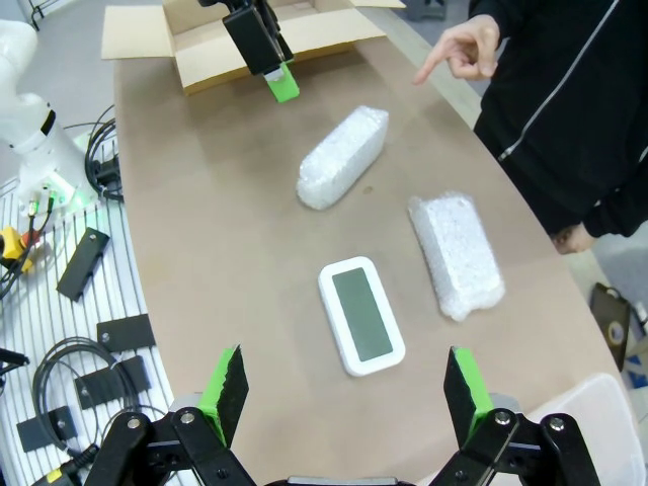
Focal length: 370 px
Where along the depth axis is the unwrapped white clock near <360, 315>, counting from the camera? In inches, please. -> around 16.5 inches
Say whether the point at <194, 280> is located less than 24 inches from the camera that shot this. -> yep
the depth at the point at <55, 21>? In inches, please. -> around 96.9 inches
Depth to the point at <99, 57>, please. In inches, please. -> around 82.9 inches
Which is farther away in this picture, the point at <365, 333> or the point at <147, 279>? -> the point at <147, 279>
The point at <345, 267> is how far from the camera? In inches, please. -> around 17.4 inches
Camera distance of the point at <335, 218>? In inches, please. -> around 20.6 inches
